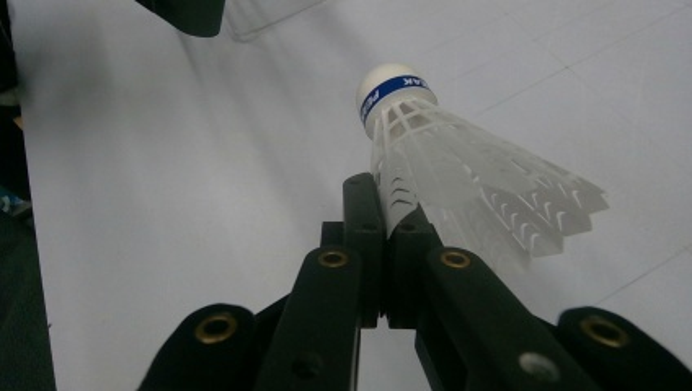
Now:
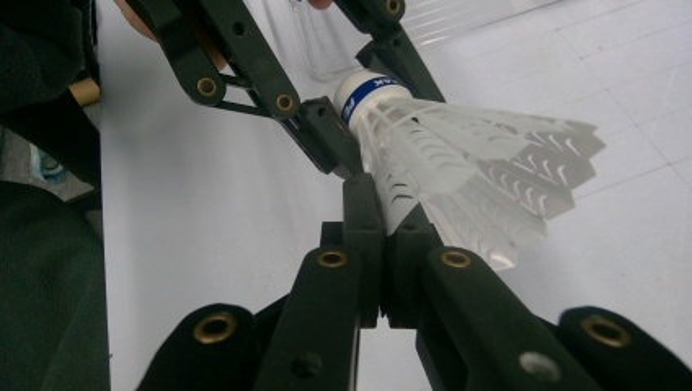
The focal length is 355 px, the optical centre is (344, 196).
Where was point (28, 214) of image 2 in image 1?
out of view
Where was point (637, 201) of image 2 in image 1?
[545, 101]
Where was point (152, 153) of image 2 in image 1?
[80, 131]
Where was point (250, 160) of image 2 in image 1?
[181, 122]
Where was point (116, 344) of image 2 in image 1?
[56, 316]
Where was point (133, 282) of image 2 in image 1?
[69, 254]
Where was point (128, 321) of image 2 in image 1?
[67, 292]
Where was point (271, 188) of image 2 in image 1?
[204, 143]
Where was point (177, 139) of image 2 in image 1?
[104, 114]
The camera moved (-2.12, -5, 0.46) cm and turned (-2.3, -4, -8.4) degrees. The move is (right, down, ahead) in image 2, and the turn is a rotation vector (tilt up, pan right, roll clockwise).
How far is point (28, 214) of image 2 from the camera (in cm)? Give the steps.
Same point in image 1: out of view, so can't triangulate
Depth by eye ≈ 27.7 cm
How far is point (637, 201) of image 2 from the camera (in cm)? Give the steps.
Same point in image 1: (545, 101)
Lens distortion: small
Without the rotation = (545, 101) rotated by (2.3, 4, 8.4) degrees = (595, 115)
Parallax in y = 115 − 201 = -86 px
Pixels from centre = 115 − 196 = -81 px
Depth = (focal length × move down − pixels from centre × move ahead) / parallax = (355 × (-5) − (-81) × 0.46) / (-86) = (-1775 − (-37.26)) / (-86) = -1737.74 / (-86) = 20.2 cm
